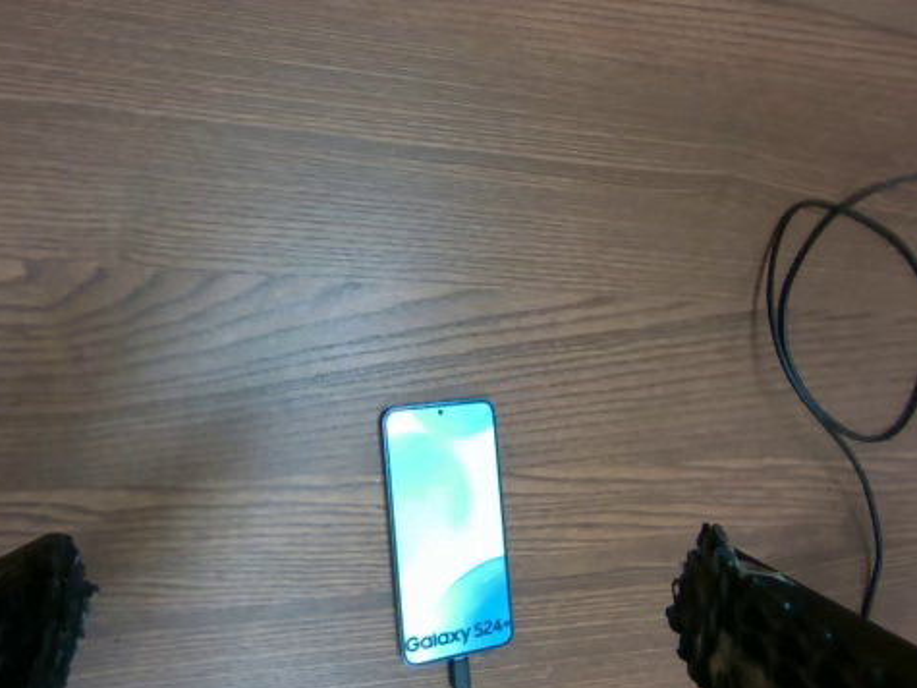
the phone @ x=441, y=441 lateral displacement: 3 cm right.
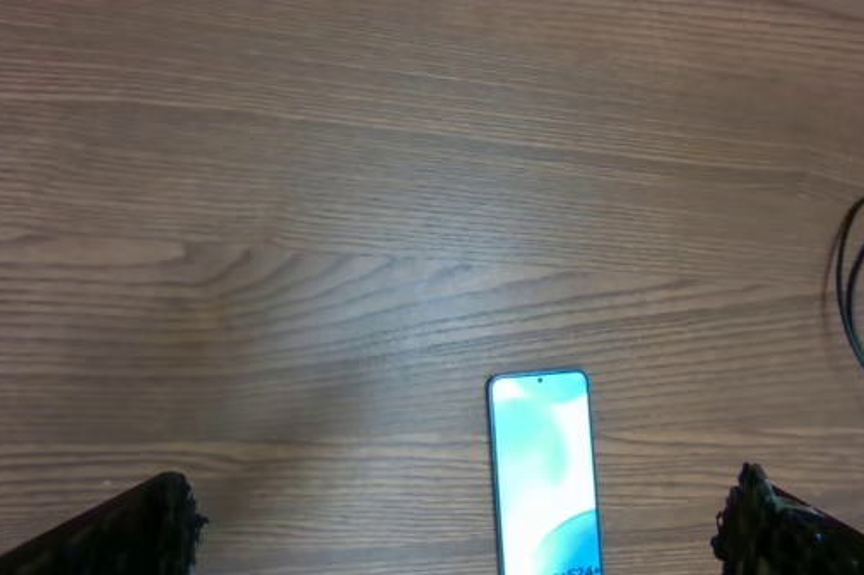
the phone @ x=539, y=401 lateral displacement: 5 cm right.
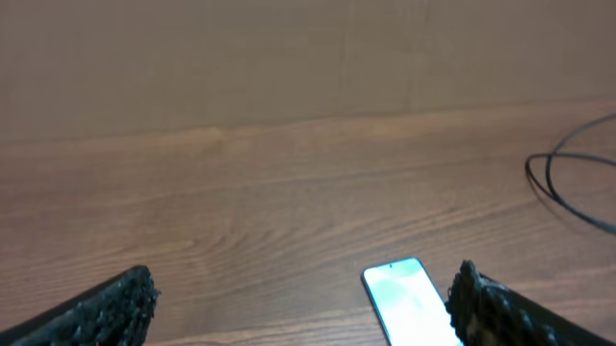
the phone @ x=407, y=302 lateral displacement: 11 cm right.
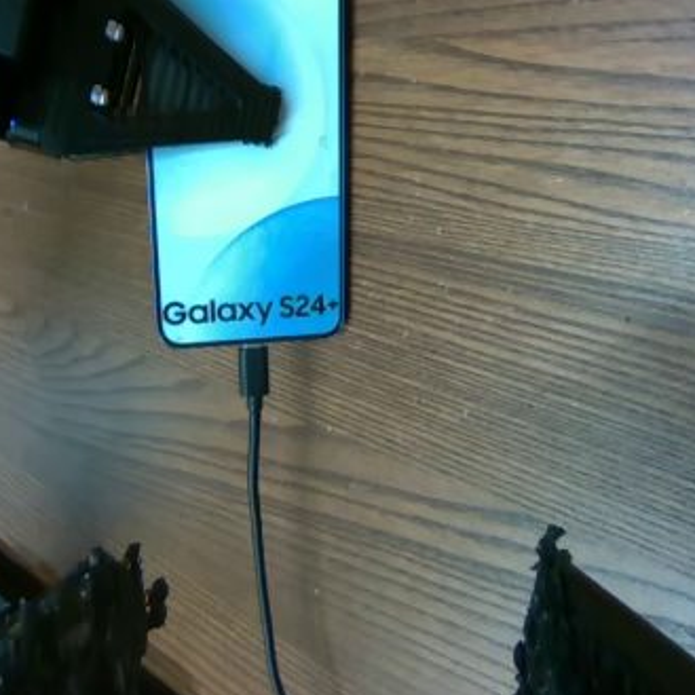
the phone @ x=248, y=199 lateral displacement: 4 cm left.
